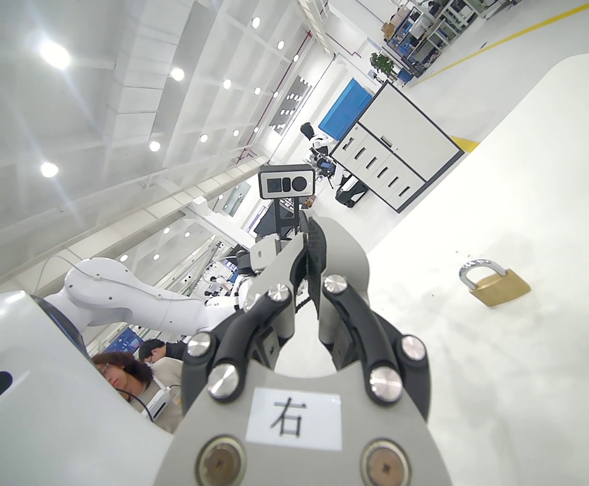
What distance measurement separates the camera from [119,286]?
0.46 m

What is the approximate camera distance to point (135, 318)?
473mm

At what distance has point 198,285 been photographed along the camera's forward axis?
23.237 ft

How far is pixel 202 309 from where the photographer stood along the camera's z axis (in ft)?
1.79

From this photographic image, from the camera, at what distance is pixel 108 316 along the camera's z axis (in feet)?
1.50

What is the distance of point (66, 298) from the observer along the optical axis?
0.42 meters

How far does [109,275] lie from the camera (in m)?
0.46
